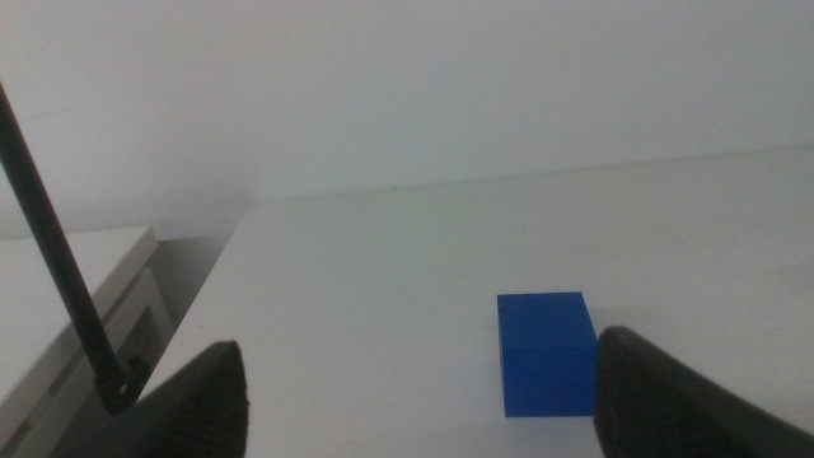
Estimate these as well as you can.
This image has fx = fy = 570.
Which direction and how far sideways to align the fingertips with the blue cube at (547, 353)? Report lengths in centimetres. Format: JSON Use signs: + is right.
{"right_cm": 7.0}
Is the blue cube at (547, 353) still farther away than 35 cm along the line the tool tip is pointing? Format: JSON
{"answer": false}
